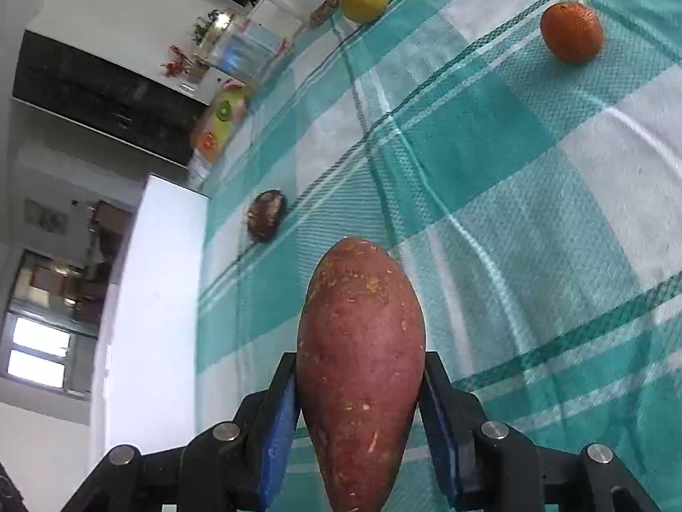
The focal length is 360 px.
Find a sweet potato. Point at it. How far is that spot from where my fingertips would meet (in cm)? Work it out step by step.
Where the fingertips would meet: pixel (361, 369), depth: about 12.9 cm
Sweet potato: pixel (360, 331), depth: about 9.6 cm
Ahead = object depth - fingertip depth = 9.6 - 12.9 = -3.3 cm
Right of the fingertips: about -0.1 cm
Down from the fingertips: about -2.0 cm
Total distance = sqrt(ahead^2 + right^2 + down^2) = sqrt((-3.3)^2 + (-0.1)^2 + (-2.0)^2) = 3.9 cm
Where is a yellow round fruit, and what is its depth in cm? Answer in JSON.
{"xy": [364, 0], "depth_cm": 27.0}
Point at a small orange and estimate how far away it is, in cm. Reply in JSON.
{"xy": [572, 30], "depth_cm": 11.5}
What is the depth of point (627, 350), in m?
0.09
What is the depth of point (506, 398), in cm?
12.0
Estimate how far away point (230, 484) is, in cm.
6.1
